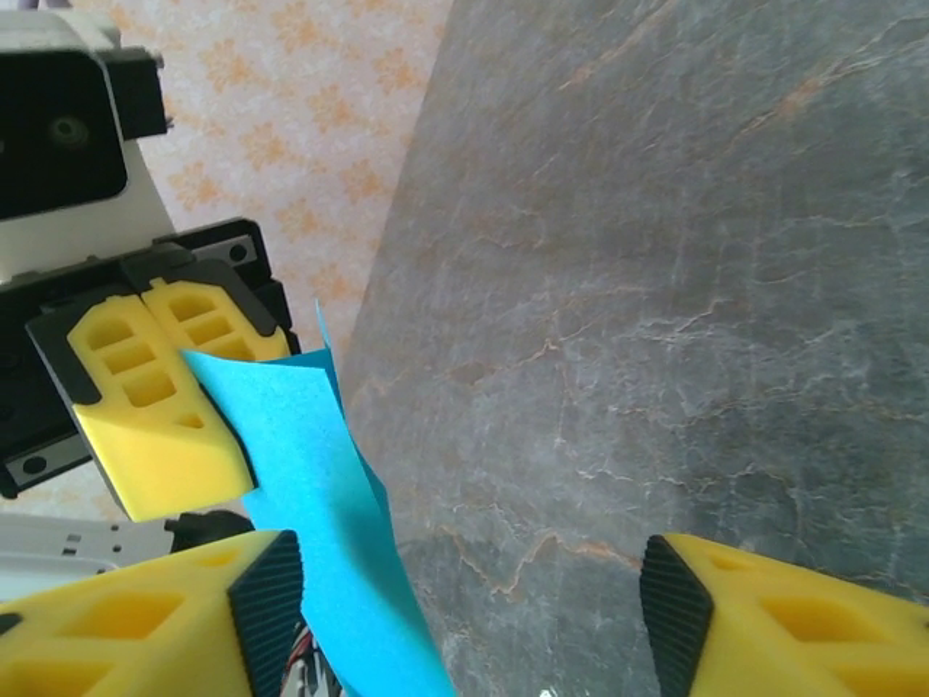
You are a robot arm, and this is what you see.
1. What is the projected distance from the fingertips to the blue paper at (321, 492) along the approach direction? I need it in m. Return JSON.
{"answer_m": 0.020}
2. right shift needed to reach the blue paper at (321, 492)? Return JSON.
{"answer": false}
